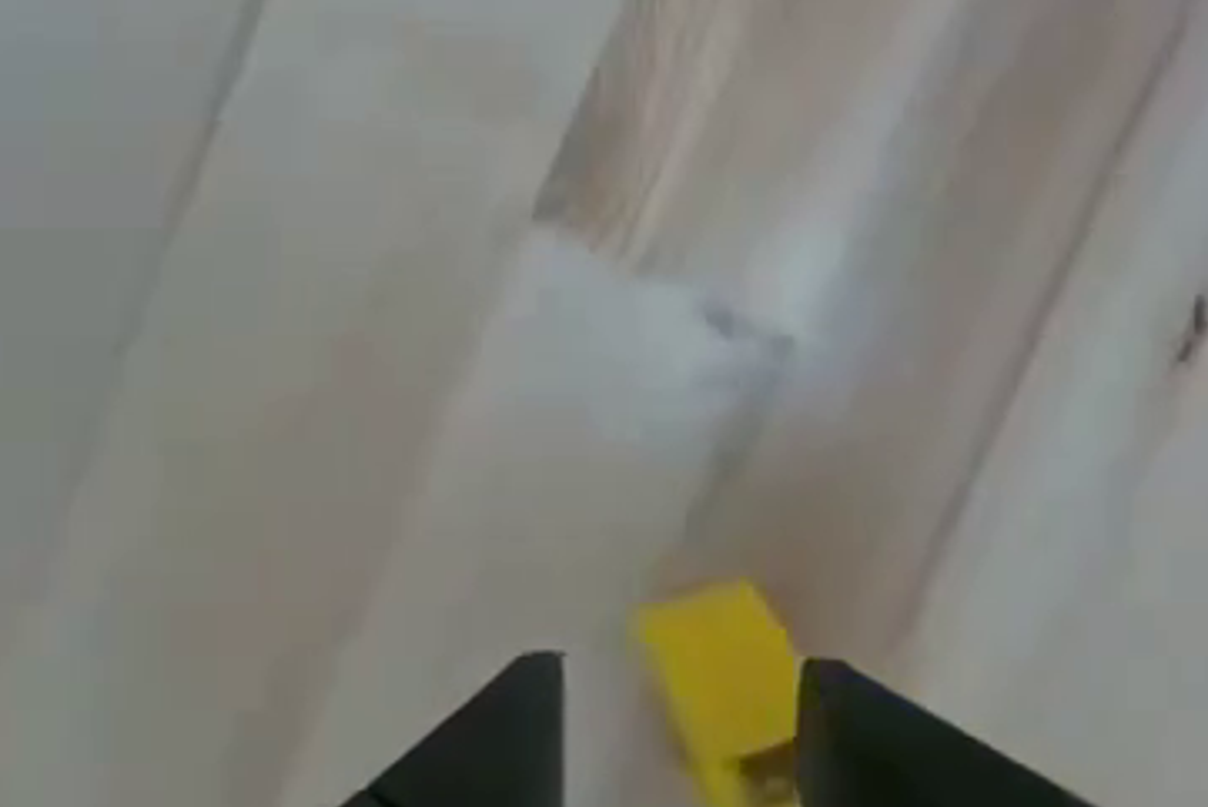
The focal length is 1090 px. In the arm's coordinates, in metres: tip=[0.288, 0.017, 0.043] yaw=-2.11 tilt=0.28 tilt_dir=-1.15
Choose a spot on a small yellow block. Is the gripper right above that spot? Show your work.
Small yellow block: at (721, 704)
Where the gripper would land: (593, 589)
Error right in the picture: about 0.014 m
Error up in the picture: about -0.012 m
Picture right, in the arm's axes = (cos(yaw), sin(yaw)) = (cos(-2.11), sin(-2.11)) = (-0.513, -0.858)
Picture up, in the arm's axes = (-sin(yaw), cos(yaw)) = (0.858, -0.513)
Move = error right * picture right + error up * picture up = 0.014 * (-0.513, -0.858) + (-0.012) * (0.858, -0.513) = (-0.017, -0.006) m
Goal = tip + move = (0.288, 0.017) + (-0.017, -0.006) = (0.271, 0.011) m
Length of the move = sqrt((-0.017)^2 + (-0.006)^2) = 0.018 m
Lined up (within 0.02 m)? 0.018 < 0.02, so yes
